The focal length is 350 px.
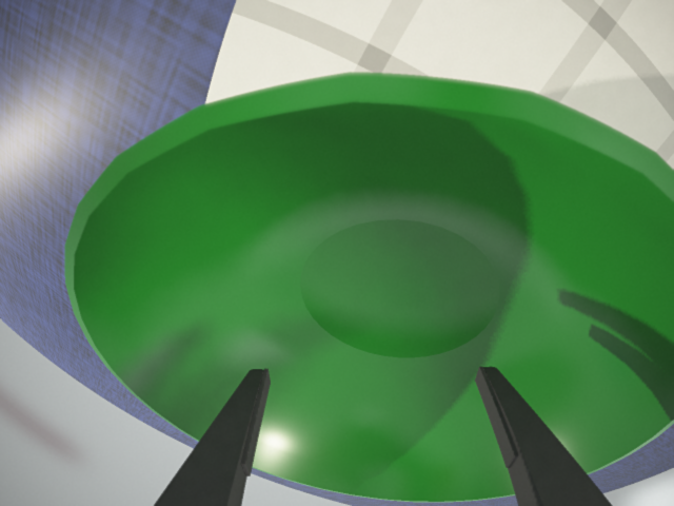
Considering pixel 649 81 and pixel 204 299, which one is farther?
pixel 204 299

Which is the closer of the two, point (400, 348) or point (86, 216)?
point (86, 216)

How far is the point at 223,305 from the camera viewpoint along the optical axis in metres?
0.136

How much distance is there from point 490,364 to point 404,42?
13.6cm

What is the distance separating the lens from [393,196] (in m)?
0.103

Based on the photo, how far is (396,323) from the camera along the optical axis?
0.144m

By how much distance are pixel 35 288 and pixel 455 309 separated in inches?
13.21

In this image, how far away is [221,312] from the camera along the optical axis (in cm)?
13.8

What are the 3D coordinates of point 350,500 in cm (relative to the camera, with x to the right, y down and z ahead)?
(2.3, 43.4, 50.6)

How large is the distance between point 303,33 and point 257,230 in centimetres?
6.4

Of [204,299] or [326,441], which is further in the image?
[326,441]

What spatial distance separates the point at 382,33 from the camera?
77mm

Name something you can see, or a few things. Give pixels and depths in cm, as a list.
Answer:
- bowl (387,277): 12.8 cm

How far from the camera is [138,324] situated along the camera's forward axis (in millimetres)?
109

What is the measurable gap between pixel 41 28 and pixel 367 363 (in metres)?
0.214

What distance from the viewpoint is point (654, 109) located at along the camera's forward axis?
6.7cm

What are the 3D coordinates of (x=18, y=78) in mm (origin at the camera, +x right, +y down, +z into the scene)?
(-149, -81, 99)

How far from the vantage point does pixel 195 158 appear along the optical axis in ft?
0.198
